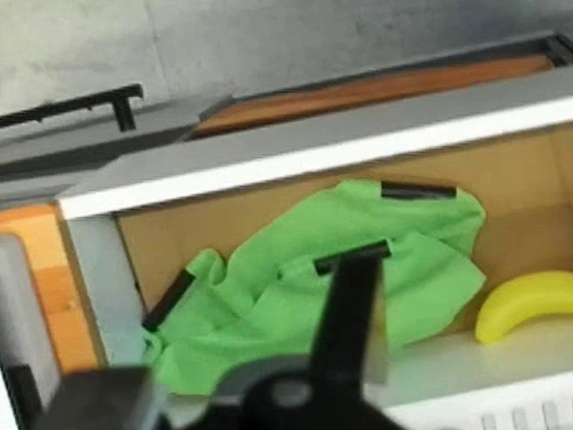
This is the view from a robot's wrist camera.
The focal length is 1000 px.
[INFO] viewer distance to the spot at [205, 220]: 688 mm
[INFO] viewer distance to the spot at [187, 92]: 1198 mm
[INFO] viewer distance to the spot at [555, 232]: 656 mm
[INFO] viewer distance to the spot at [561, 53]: 774 mm
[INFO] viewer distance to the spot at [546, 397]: 590 mm
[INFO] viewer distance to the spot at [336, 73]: 1161 mm
